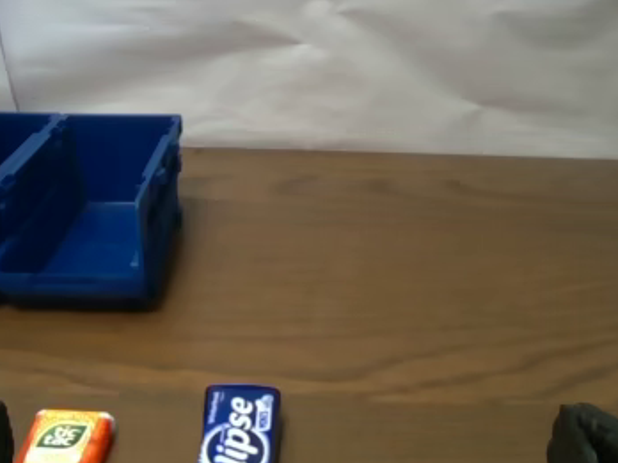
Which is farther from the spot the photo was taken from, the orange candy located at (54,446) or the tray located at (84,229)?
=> tray
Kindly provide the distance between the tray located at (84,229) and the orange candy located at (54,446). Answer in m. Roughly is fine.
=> 0.22
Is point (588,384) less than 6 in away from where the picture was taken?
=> no
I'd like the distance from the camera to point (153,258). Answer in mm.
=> 372
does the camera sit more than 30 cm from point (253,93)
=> yes
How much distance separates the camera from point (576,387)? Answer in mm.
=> 340
